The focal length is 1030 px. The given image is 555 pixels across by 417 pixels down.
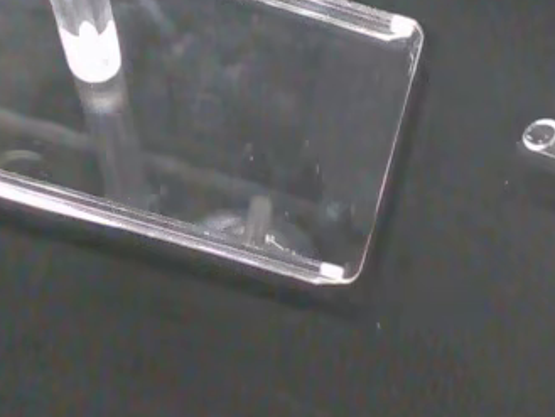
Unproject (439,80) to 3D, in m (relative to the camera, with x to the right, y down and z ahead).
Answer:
(0.055, -0.044, 0.348)

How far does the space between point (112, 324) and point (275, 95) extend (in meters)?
0.09

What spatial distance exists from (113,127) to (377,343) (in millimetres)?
108

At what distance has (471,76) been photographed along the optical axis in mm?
349

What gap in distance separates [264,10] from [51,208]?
0.10m

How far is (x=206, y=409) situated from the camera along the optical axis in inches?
12.15

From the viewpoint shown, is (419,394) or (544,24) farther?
(544,24)

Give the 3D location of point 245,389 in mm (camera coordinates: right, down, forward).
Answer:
(-9, 54, 311)

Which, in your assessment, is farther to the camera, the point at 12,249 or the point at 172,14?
the point at 172,14

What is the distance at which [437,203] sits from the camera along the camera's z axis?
0.33 m

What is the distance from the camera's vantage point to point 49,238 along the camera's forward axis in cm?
32.2

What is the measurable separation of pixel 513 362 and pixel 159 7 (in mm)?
164

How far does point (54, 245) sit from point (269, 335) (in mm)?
70

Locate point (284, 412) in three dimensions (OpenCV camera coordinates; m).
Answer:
(0.002, 0.061, 0.310)

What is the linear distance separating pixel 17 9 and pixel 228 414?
0.15 metres

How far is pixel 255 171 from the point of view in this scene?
0.33 m

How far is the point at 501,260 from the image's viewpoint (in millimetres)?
329

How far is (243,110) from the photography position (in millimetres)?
338

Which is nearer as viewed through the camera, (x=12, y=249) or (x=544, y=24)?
(x=12, y=249)

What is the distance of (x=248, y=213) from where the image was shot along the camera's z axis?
1.075ft

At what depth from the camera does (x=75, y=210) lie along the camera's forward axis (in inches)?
12.80
